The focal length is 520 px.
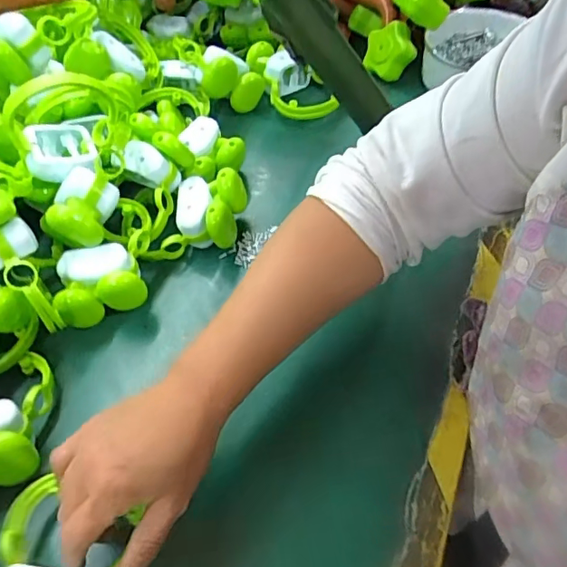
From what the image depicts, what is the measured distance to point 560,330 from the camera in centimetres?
25.8

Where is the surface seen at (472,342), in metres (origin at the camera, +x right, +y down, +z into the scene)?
(0.147, 0.047, 0.409)

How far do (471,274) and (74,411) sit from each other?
39.4 cm

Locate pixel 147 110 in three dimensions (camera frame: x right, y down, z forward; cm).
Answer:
(-16.4, -20.7, 61.9)

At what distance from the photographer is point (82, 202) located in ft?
1.539

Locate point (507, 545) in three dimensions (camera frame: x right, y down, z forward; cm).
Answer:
(16.6, 19.5, 38.4)

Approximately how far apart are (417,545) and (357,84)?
0.428m

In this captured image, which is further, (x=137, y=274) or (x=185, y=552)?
(x=137, y=274)

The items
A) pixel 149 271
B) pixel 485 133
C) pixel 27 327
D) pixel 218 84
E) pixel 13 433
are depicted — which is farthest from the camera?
pixel 218 84

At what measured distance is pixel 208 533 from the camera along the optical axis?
39.4cm

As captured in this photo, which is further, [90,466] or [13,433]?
[13,433]

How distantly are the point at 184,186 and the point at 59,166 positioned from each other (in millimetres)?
120

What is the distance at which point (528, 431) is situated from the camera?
0.279 meters

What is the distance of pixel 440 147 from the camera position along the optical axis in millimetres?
326

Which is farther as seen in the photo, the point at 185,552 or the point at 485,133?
the point at 185,552

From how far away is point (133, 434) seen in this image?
32.9cm

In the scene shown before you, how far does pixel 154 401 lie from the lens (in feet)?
1.138

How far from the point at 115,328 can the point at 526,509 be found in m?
0.373

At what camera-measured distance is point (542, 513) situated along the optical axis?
269mm

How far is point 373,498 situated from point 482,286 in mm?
223

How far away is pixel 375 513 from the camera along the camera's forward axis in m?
0.417

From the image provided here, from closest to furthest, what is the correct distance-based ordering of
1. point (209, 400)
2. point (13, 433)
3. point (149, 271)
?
point (209, 400)
point (13, 433)
point (149, 271)

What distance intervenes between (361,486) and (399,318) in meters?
0.157
